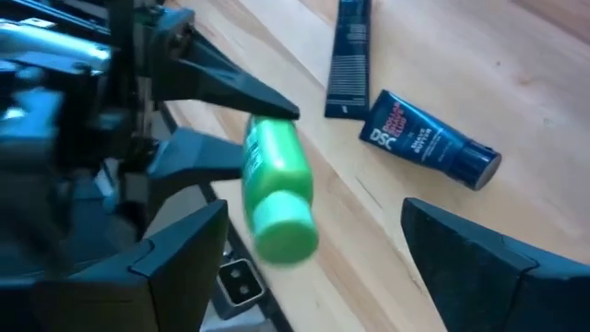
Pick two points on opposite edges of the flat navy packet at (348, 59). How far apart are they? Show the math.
Physical size ≈ 3.4 cm
Opposite edges: (331, 59), (369, 60)
Size in pixels = sqrt((369 - 331)^2 + (60 - 59)^2) = 38 px
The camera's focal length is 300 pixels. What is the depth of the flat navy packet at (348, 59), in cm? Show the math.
Distance = focal length * physical size / size in pixels = 300 * 3.4 / 38 = 26.8 cm
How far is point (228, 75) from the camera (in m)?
0.146
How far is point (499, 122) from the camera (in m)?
0.206
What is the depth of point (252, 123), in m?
0.153
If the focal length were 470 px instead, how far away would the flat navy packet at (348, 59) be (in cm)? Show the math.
Distance = focal length * physical size / size in pixels = 470 * 3.4 / 38 = 42.1 cm
